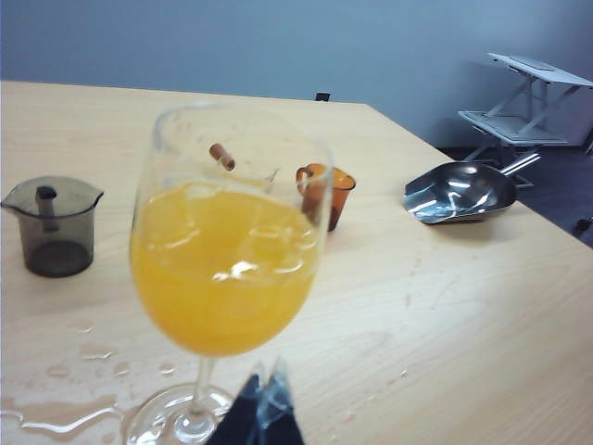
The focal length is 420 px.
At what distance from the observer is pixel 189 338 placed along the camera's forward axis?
0.520 feet

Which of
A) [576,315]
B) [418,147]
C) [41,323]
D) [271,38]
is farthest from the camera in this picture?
[271,38]

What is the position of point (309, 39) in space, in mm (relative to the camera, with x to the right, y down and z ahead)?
(27, -908, 2080)

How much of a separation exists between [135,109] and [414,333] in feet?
1.666

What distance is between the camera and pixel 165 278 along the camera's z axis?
147 millimetres

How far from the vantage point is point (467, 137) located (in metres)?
3.249

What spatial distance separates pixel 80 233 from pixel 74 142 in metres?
0.242

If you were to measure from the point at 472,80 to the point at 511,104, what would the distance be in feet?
1.390

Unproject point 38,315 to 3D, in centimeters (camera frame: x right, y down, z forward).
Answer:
(-18.9, 6.5, 30.0)

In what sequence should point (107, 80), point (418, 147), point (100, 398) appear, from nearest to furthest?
point (100, 398) → point (418, 147) → point (107, 80)

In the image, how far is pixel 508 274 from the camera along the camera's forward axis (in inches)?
20.27

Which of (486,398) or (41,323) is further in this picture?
(486,398)

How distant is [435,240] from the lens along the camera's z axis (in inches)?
21.26

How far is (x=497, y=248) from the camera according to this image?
0.564m

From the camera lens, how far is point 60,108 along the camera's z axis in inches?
22.65

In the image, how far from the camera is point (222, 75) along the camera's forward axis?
6.423 feet

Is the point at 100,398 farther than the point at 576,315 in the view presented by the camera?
No

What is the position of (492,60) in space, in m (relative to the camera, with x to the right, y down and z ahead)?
(1.264, -1.096, 2.845)

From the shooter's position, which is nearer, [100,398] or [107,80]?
[100,398]

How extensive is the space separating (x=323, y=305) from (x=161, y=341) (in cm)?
14.5

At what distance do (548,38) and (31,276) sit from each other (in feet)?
11.694

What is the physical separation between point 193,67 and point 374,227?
161.6cm

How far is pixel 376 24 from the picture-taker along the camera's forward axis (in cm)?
222.6
